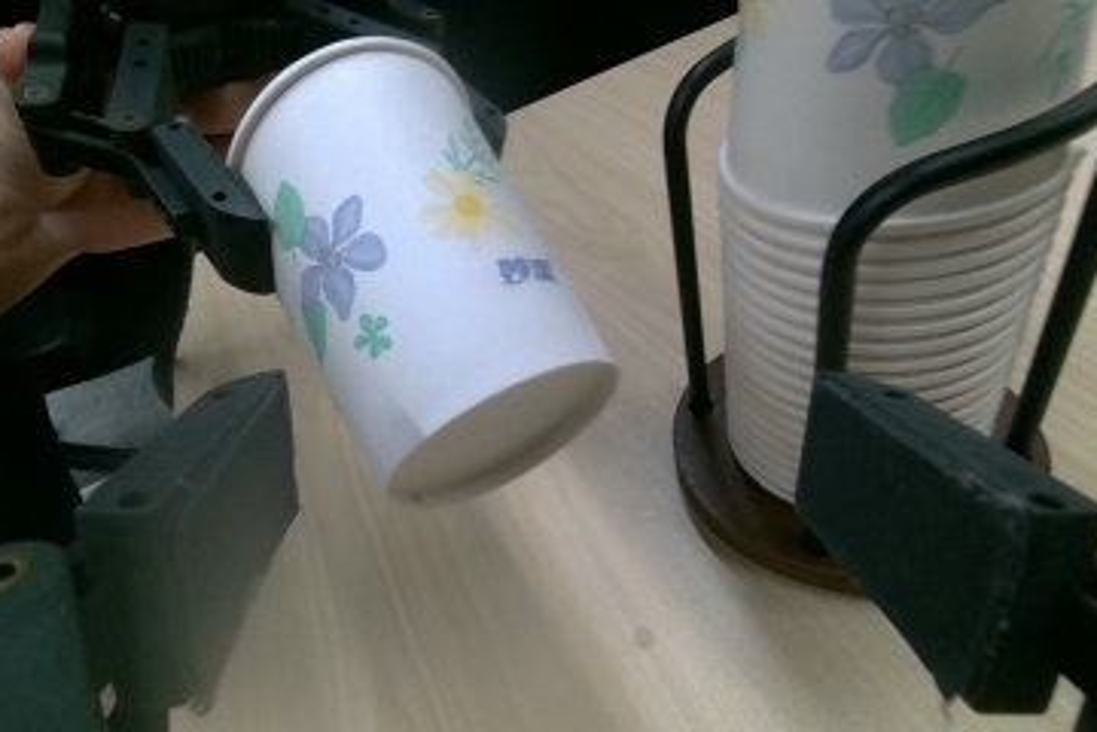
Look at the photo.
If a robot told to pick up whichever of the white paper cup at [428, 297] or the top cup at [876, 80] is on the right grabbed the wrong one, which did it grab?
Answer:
The white paper cup
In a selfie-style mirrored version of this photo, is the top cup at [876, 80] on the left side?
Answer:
Yes
